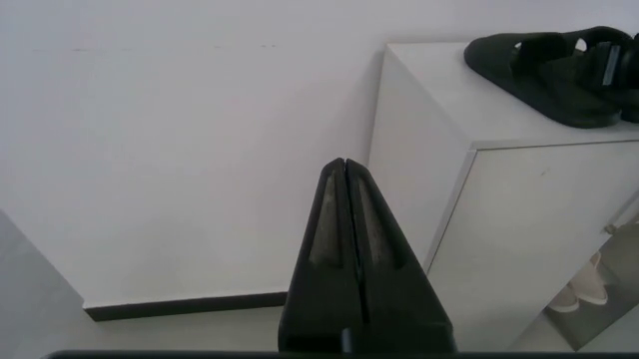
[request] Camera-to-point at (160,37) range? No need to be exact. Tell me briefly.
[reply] About 381 mm from the camera.
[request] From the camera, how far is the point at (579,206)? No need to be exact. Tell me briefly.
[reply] The camera is 323 mm from the point at (579,206).
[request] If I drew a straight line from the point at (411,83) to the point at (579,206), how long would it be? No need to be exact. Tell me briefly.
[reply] Close to 209 mm.
